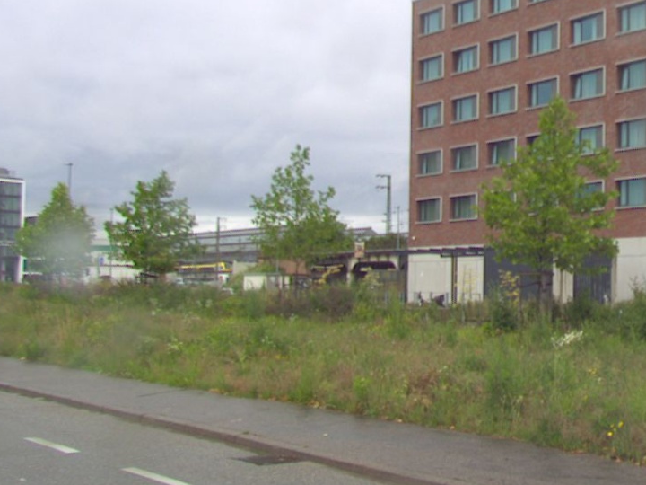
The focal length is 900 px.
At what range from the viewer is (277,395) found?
39.7ft

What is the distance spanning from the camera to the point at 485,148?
175 feet

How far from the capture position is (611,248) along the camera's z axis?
63.5 ft

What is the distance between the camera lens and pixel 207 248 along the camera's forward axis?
36.5 m

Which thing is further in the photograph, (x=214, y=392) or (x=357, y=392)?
(x=214, y=392)

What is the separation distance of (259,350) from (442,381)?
4.93 m

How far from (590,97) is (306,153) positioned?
2433 cm

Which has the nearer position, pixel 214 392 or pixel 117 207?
pixel 214 392

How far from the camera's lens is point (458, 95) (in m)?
55.5

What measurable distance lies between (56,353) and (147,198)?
59.0 feet

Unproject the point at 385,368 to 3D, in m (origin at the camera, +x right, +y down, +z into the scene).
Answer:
(0.91, 1.78, 13.04)

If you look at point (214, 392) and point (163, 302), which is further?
point (163, 302)

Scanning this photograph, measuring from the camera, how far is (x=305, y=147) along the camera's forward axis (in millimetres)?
28086

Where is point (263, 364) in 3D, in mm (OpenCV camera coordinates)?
(-850, 1782, 13960)

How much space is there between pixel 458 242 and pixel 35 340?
39.0 meters

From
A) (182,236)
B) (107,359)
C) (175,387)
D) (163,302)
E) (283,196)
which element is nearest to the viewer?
(175,387)

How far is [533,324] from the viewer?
17.5m

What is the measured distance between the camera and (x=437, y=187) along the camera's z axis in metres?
56.7

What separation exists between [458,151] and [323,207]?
2947cm

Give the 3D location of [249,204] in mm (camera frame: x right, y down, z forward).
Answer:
(-2075, -1109, 27972)

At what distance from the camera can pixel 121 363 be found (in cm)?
1561

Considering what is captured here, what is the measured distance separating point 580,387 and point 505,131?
143 feet

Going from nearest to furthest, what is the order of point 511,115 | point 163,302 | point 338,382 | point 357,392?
point 357,392, point 338,382, point 163,302, point 511,115
